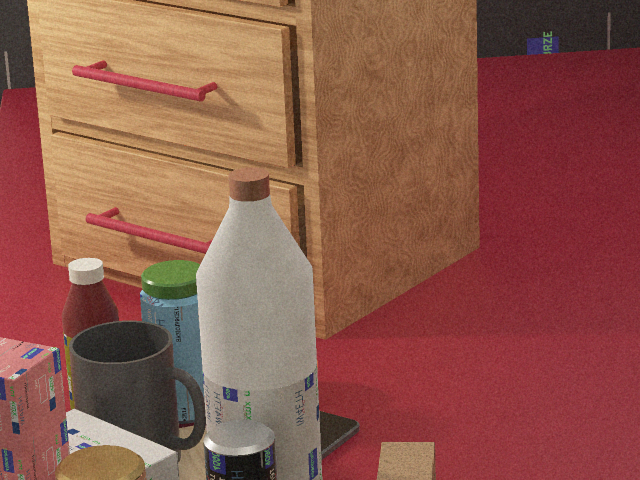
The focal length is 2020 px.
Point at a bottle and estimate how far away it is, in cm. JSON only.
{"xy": [260, 327], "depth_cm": 148.8}
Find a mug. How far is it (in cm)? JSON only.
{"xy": [134, 384], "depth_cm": 167.1}
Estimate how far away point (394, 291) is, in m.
2.04
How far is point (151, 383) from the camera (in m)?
1.68
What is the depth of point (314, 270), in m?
1.93
